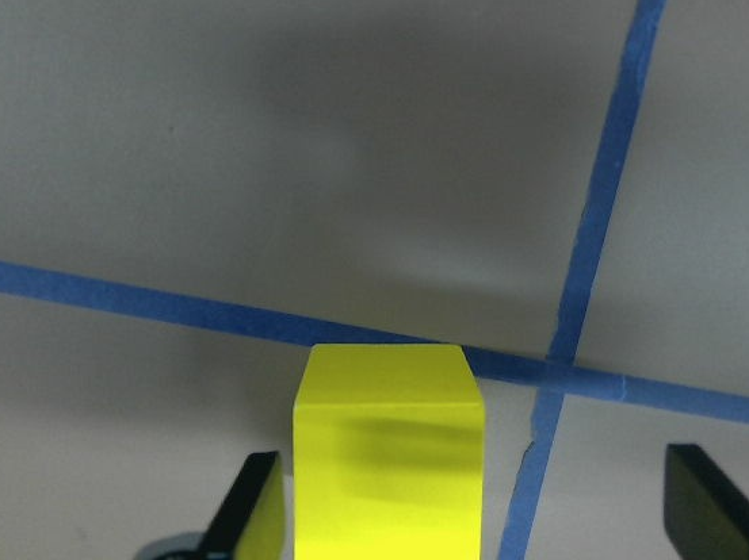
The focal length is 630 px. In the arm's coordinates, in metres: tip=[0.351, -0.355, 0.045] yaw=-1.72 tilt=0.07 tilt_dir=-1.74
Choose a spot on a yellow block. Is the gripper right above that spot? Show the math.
Yellow block: at (388, 452)
Spot straight below the gripper: (469, 461)
Error right in the picture ≈ -0.021 m
Error up in the picture ≈ 0.004 m
Picture right, in the arm's axes = (cos(yaw), sin(yaw)) = (cos(-1.72), sin(-1.72)) = (-0.149, -0.989)
Picture up, in the arm's axes = (-sin(yaw), cos(yaw)) = (0.989, -0.149)
Move = error right × picture right + error up × picture up = -0.021 × (-0.149, -0.989) + 0.004 × (0.989, -0.149) = (0.007, 0.020) m
New position = tip + move = (0.351, -0.355) + (0.007, 0.020) = (0.358, -0.335) m
Distance to move = √(0.007² + 0.020²) = 0.021 m
Lined up (within 0.02 m)? 0.021 ≥ 0.02, so no
